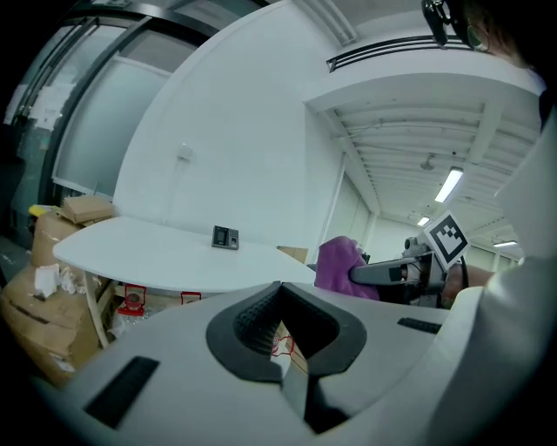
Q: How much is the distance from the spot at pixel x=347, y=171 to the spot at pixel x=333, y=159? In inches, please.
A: Around 34.2 in.
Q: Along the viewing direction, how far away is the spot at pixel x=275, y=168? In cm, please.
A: Around 122.7 cm.
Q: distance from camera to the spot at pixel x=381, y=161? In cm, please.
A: Around 212.3 cm.
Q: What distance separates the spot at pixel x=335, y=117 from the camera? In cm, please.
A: Around 149.8 cm.
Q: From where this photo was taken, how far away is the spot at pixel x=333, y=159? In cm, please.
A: Around 189.9 cm.
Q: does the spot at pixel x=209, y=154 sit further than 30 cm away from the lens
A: Yes.
